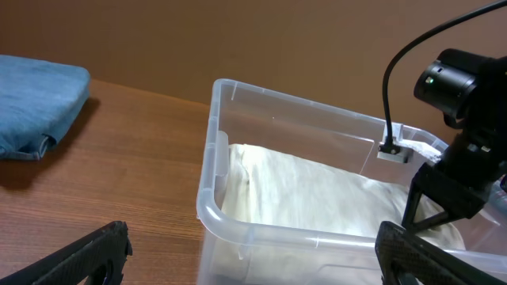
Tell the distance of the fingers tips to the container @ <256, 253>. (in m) approx. 0.089 metres
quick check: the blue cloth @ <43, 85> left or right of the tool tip left
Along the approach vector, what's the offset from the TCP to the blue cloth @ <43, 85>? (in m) approx. 0.307 metres
